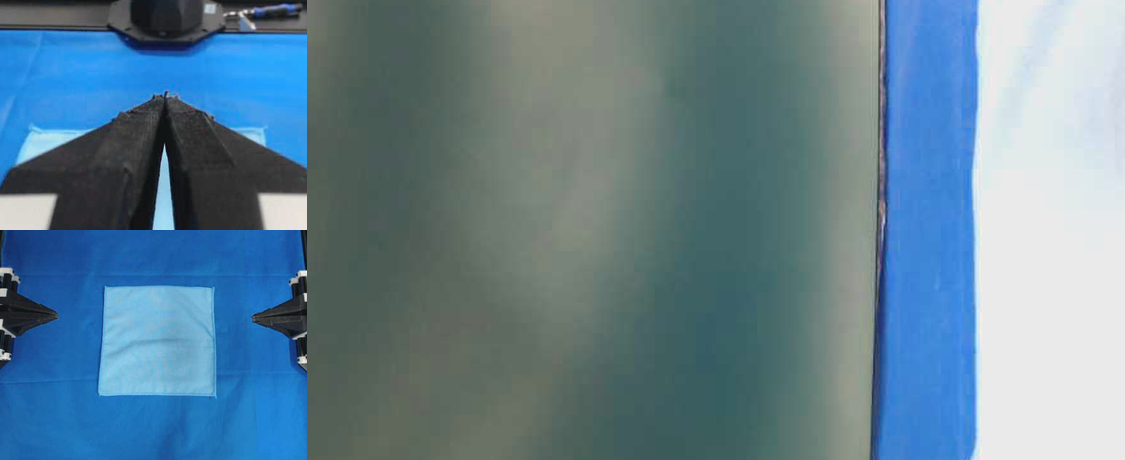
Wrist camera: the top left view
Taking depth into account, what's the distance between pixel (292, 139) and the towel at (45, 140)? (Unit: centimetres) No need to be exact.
Roughly 7 centimetres in a straight line.
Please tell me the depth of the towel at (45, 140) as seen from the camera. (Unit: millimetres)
It's about 139 millimetres away.
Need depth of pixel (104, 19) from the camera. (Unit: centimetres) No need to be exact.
About 85 centimetres from the camera.
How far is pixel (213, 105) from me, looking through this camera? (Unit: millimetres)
626 millimetres, roughly.
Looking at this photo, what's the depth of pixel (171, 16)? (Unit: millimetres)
It's about 739 millimetres away.
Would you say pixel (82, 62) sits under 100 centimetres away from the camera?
yes
